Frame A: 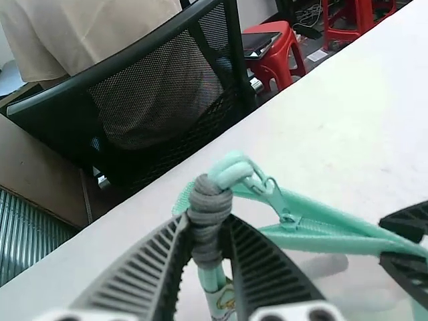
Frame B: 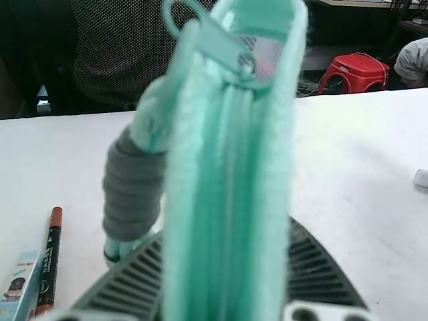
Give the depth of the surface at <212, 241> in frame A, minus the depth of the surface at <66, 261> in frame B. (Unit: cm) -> -13.8 cm
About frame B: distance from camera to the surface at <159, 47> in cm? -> 59.6 cm
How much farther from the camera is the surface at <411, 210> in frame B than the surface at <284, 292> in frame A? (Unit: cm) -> 26.2 cm
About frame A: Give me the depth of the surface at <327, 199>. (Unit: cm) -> 38.1 cm
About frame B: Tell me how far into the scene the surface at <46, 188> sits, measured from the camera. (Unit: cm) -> 33.1 cm
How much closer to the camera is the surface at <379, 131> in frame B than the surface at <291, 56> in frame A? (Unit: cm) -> 110.8 cm
